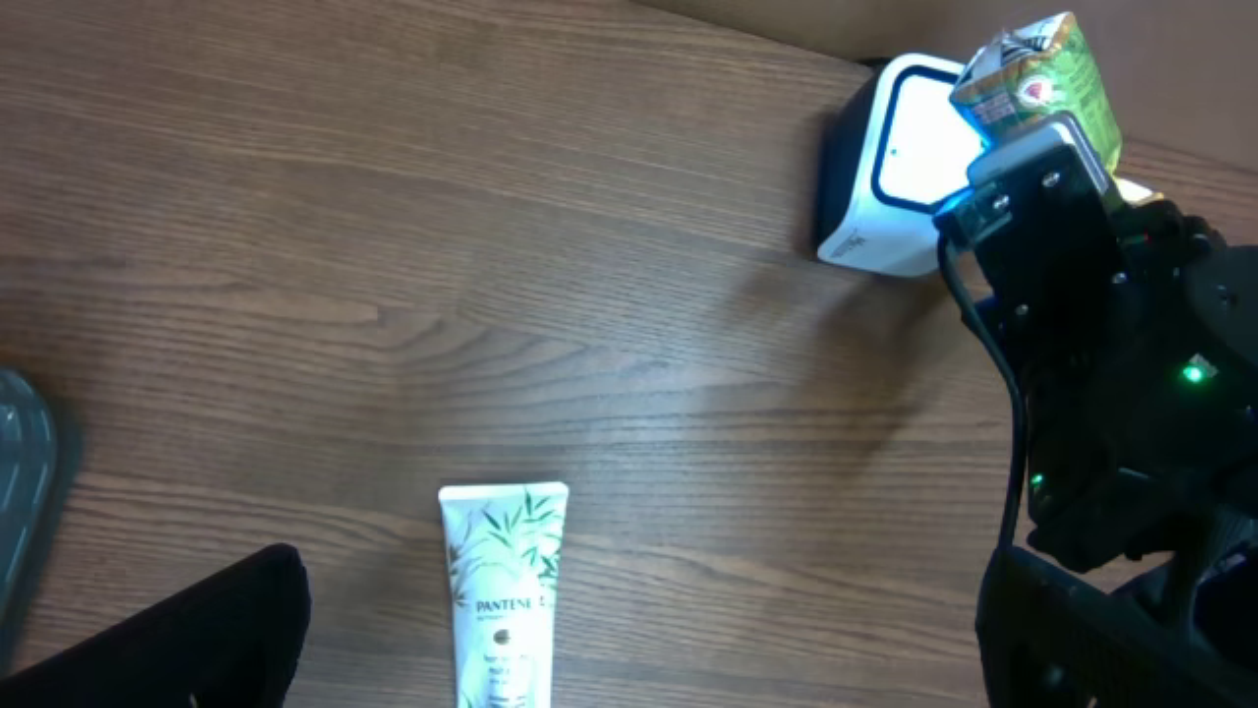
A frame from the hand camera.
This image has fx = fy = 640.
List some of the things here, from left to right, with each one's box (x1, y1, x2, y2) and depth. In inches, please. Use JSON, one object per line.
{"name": "white Pantene tube", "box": [438, 482, 568, 708], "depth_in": 14.9}
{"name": "green snack packet", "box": [951, 12, 1122, 173], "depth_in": 10.8}

